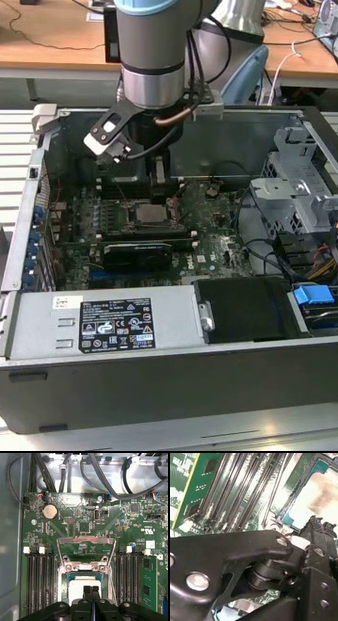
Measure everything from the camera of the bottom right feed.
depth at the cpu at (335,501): 166 mm.
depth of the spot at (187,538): 87 mm.
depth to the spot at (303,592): 84 mm.
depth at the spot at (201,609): 69 mm.
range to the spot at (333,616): 74 mm.
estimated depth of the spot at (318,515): 175 mm.
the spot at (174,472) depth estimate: 190 mm.
